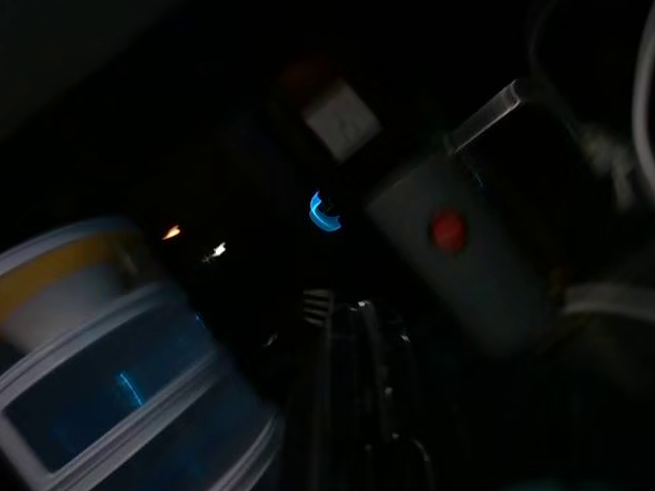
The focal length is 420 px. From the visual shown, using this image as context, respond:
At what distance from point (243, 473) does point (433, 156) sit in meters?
0.390

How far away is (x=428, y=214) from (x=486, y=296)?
113 millimetres

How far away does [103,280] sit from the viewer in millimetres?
455

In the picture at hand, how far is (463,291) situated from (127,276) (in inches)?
14.95

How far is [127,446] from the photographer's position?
388 mm

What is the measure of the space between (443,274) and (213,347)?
28.9cm

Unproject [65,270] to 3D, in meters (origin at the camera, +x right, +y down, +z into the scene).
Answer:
(-0.269, 0.026, 0.432)

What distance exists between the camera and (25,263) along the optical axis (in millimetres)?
407

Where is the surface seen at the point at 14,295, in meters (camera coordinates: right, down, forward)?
(-0.307, 0.049, 0.411)

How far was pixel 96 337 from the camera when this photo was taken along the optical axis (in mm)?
407

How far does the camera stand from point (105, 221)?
46.7 cm

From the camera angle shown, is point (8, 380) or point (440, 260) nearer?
point (8, 380)

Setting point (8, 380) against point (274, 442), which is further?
point (274, 442)

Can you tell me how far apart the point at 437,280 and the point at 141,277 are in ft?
1.118

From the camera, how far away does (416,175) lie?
46.8cm

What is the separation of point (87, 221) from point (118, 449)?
234mm

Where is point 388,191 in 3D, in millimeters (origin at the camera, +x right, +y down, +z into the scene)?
(69, -61, 478)

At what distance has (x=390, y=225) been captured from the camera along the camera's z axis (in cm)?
49.1

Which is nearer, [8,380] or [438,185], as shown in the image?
[8,380]

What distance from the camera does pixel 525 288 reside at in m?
0.477

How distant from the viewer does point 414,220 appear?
475 millimetres
